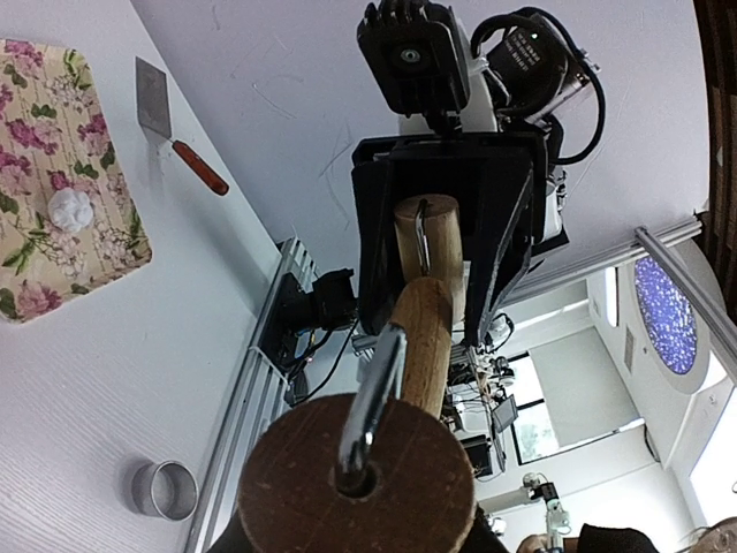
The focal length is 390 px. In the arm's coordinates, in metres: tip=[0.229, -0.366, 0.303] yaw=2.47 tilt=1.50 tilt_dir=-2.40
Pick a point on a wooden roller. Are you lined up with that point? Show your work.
Wooden roller: pixel (441, 212)
Spot straight below the gripper: left of the image
Offset right in the image: about -0.010 m (measured parallel to the ground, though from here the point appears right of the landing spot)
Offset up in the image: about 0.092 m
Image right, in the arm's axes = (cos(yaw), sin(yaw)) = (cos(2.47), sin(2.47)) = (-0.783, 0.622)
Image up, in the arm's axes = (-sin(yaw), cos(yaw)) = (-0.622, -0.783)
Move = offset right * image right + offset up * image up = -0.010 * (-0.783, 0.622) + 0.092 * (-0.622, -0.783) = (-0.049, -0.078) m
Goal = tip + move = (0.229, -0.366) + (-0.049, -0.078) = (0.180, -0.444) m
Distance to move = sqrt((-0.049)^2 + (-0.078)^2) = 0.092 m
Lined up (within 0.02 m)? 0.092 >= 0.02, so no
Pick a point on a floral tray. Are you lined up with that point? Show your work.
Floral tray: pixel (54, 138)
Spot straight below the gripper: left of the image
Offset right in the image: about -0.167 m (measured parallel to the ground, though from here the point appears right of the landing spot)
Offset up in the image: about 0.290 m
Image right, in the arm's axes = (cos(yaw), sin(yaw)) = (cos(2.47), sin(2.47)) = (-0.783, 0.622)
Image up, in the arm's axes = (-sin(yaw), cos(yaw)) = (-0.622, -0.783)
Move = offset right * image right + offset up * image up = -0.167 * (-0.783, 0.622) + 0.290 * (-0.622, -0.783) = (-0.050, -0.331) m
Goal = tip + move = (0.229, -0.366) + (-0.050, -0.331) = (0.179, -0.697) m
Distance to move = sqrt((-0.050)^2 + (-0.331)^2) = 0.335 m
Lined up (within 0.02 m)? 0.335 >= 0.02, so no
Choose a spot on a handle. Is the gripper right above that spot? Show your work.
Handle: pixel (213, 181)
Spot straight below the gripper: left of the image
Offset right in the image: about -0.011 m (measured parallel to the ground, though from here the point appears right of the landing spot)
Offset up in the image: about 0.378 m
Image right, in the arm's axes = (cos(yaw), sin(yaw)) = (cos(2.47), sin(2.47)) = (-0.783, 0.622)
Image up, in the arm's axes = (-sin(yaw), cos(yaw)) = (-0.622, -0.783)
Move = offset right * image right + offset up * image up = -0.011 * (-0.783, 0.622) + 0.378 * (-0.622, -0.783) = (-0.227, -0.303) m
Goal = tip + move = (0.229, -0.366) + (-0.227, -0.303) = (0.002, -0.669) m
Distance to move = sqrt((-0.227)^2 + (-0.303)^2) = 0.379 m
Lined up (within 0.02 m)? 0.379 >= 0.02, so no
